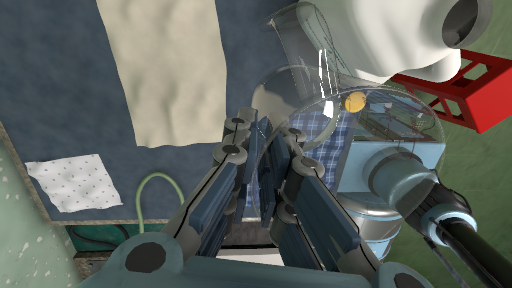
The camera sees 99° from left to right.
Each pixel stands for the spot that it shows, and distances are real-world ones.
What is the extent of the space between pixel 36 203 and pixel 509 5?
85.56 inches

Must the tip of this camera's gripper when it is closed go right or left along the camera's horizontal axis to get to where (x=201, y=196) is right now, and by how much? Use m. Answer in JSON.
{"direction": "left", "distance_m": 0.018}

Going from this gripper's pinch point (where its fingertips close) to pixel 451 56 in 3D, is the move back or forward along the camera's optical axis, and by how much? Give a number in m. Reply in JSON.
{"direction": "forward", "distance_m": 0.074}

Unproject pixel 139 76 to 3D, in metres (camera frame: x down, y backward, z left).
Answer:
(-0.127, -0.414, 0.219)

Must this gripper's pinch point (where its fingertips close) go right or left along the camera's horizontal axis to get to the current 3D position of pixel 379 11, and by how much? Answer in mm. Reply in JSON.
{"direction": "right", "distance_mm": 115}

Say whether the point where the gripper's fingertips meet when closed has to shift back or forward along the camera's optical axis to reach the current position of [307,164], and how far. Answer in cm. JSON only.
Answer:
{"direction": "back", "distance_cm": 5.3}

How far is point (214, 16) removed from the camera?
38.6 cm

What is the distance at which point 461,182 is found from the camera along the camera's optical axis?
5.724ft

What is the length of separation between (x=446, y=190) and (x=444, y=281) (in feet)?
9.170

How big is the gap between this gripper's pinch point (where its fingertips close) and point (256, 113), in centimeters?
2.6

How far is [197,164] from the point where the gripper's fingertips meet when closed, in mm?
406

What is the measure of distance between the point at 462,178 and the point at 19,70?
8.117ft

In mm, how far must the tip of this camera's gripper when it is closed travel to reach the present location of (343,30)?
197

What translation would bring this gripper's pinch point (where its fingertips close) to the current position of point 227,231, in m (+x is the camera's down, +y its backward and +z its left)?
(0.038, 0.039, 0.015)

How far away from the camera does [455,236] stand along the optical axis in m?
0.511

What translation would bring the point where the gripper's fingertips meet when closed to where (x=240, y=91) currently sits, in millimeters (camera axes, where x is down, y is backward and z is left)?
(-114, -305, 33)

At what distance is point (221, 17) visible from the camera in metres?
0.389

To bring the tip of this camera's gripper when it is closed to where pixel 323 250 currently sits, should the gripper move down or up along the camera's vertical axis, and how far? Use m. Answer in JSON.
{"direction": "down", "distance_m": 0.031}

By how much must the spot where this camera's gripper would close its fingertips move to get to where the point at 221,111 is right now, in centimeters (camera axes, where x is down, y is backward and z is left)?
(-7.4, -31.6, 7.4)

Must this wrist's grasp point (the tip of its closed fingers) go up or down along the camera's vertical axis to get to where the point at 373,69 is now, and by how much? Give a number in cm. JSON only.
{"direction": "up", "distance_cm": 9.2}
